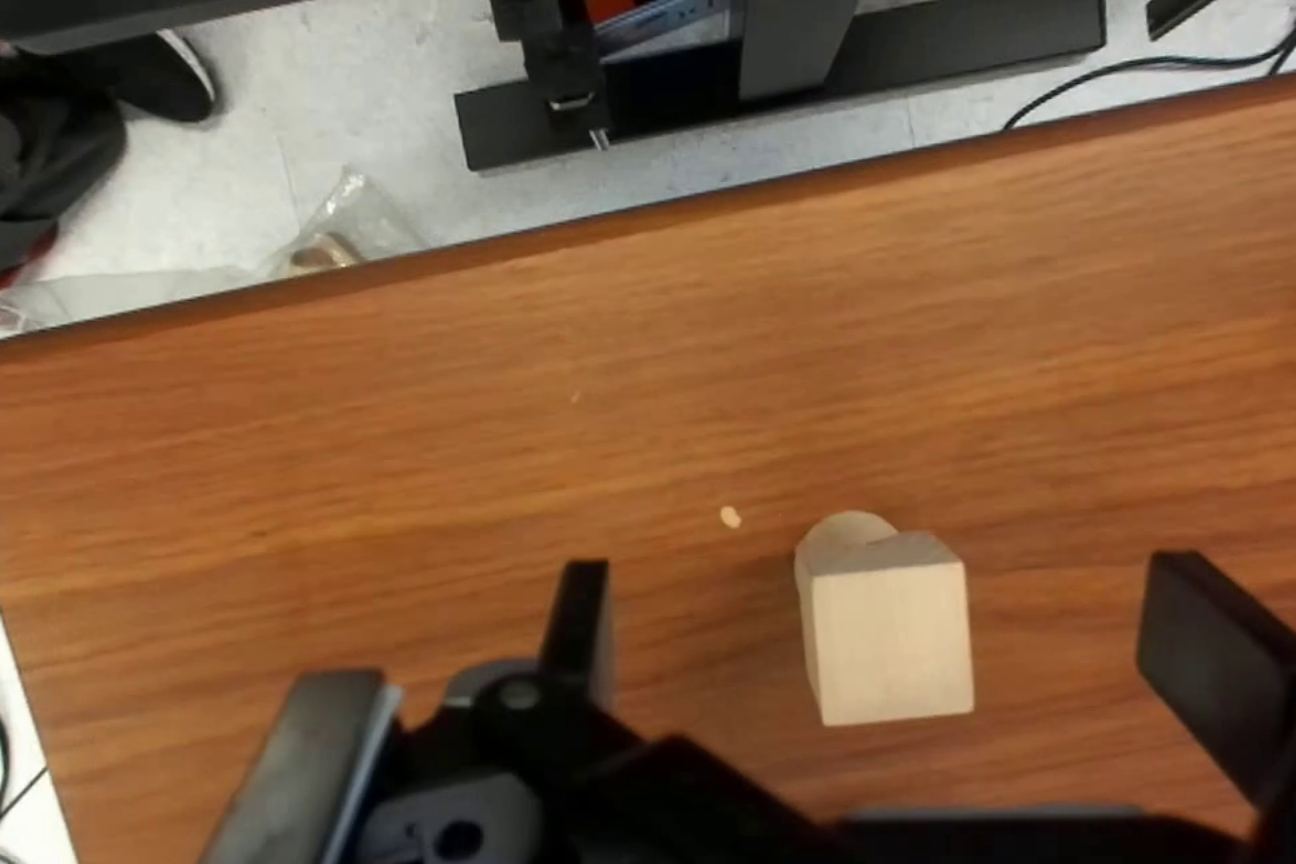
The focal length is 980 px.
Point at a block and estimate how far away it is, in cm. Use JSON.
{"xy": [894, 648], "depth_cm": 21.1}
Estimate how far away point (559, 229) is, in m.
0.25
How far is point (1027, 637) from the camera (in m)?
0.26
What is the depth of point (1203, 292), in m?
0.24
